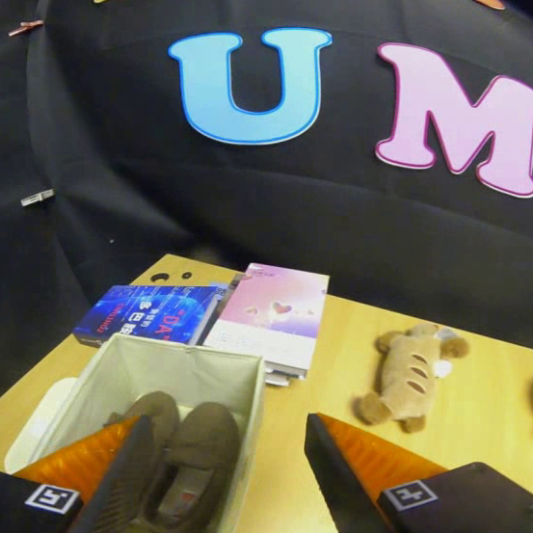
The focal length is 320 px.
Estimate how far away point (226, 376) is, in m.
0.376
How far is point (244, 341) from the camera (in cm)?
46.2
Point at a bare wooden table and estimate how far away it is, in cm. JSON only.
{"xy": [476, 439], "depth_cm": 34.8}
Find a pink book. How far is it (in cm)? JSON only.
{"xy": [274, 314], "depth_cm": 50.0}
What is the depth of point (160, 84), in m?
0.559
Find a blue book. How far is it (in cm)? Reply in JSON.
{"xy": [148, 314], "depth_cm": 58.9}
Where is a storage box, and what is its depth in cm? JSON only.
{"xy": [144, 384], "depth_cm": 43.8}
